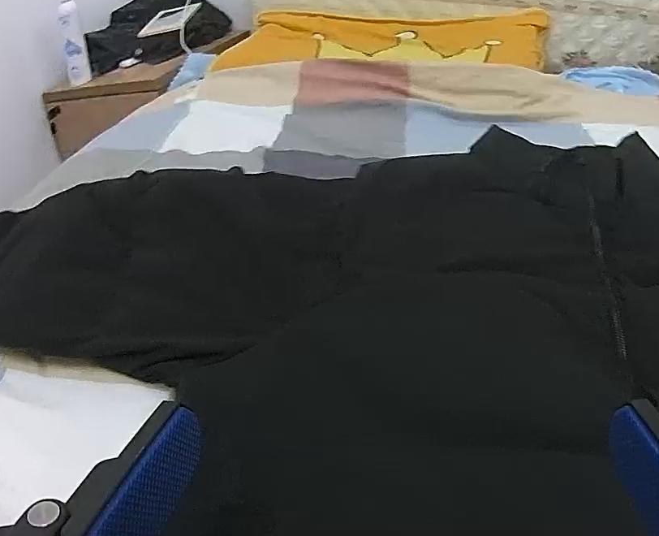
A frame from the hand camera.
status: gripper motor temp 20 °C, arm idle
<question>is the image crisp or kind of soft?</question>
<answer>Kind of soft, low detail</answer>
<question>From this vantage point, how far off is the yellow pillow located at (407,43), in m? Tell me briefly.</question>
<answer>0.82 meters or so.</answer>
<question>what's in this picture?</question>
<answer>A black zip-up jacket laid out on a bed, with two blue gripper pads at the bottom edges of the frame.</answer>
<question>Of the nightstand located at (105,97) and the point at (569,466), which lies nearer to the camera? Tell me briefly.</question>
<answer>Should be the point at (569,466).</answer>
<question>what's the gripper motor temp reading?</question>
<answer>20 °C</answer>
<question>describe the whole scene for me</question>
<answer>It's a bedroom, with a dark jacket spread over a bed that has a color-block patterned cover. An orange-yellow pillow with a crown design sits at the head of the bed. A wooden nightstand to the left holds a white spray-type bottle, a dark bundle and a white device with a cable.</answer>
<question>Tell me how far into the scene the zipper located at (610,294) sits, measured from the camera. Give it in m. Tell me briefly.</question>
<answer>Depth: 0.33 meters.</answer>
